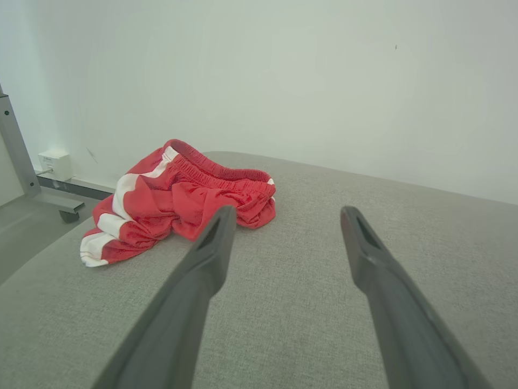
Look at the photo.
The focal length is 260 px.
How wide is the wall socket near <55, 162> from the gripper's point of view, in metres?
0.092 m.
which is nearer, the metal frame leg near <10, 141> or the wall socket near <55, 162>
The metal frame leg.
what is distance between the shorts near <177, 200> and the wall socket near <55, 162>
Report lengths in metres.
0.853 m.
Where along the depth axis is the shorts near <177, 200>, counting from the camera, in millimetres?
281 mm.
